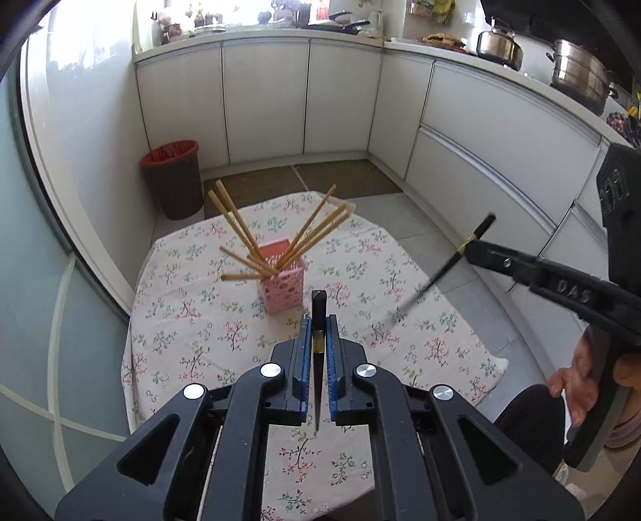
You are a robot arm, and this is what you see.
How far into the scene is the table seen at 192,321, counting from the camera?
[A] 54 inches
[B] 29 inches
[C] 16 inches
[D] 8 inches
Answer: C
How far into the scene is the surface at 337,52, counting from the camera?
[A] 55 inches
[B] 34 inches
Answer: B
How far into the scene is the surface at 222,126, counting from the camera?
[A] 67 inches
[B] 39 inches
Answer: B
